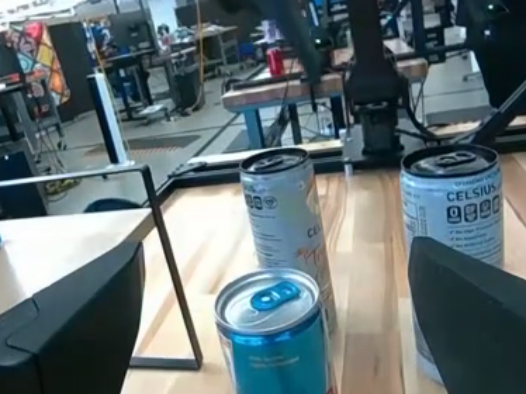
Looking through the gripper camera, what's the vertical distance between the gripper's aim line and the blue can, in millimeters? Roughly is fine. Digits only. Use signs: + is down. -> 83
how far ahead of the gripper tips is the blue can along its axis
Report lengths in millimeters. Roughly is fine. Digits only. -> 69
